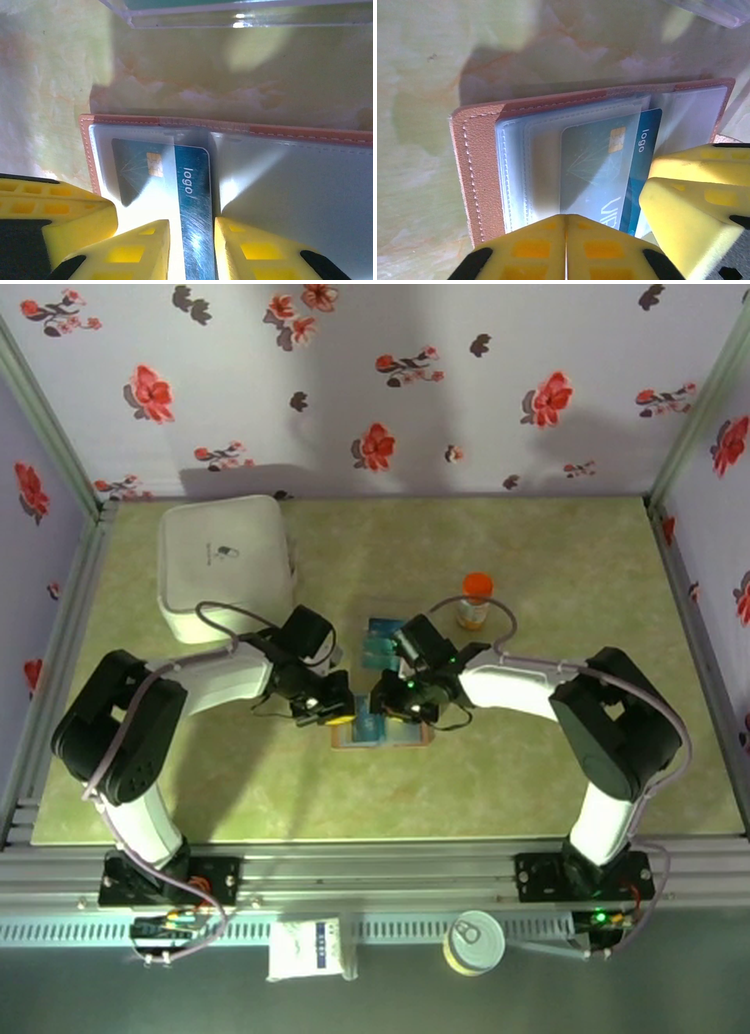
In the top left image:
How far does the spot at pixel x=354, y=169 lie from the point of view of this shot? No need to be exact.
I'd estimate 3 inches.
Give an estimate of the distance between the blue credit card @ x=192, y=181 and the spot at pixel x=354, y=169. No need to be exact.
~2 inches
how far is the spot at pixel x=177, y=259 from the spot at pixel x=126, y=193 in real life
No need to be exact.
Around 2 inches.
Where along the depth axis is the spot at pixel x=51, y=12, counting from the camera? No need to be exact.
5 inches.
